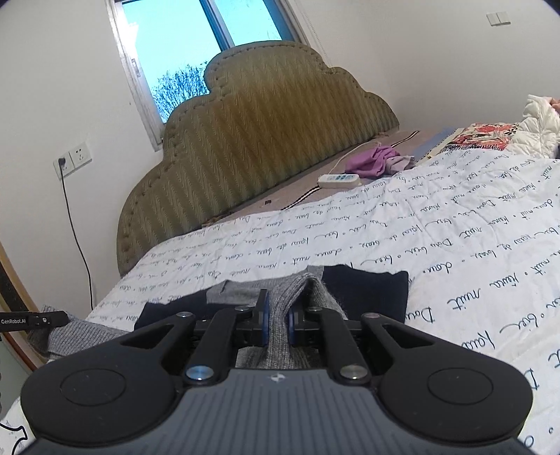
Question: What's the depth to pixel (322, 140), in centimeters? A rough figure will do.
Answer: Roughly 143 centimeters from the viewpoint.

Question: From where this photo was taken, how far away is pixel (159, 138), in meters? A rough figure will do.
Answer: Looks like 1.02 meters.

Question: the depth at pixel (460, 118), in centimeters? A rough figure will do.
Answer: It's 141 centimeters away.

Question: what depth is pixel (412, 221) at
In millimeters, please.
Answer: Depth: 446 millimeters.

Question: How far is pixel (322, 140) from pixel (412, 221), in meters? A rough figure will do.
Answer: Roughly 1.11 meters.

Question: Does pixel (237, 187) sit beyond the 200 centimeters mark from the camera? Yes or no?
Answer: No

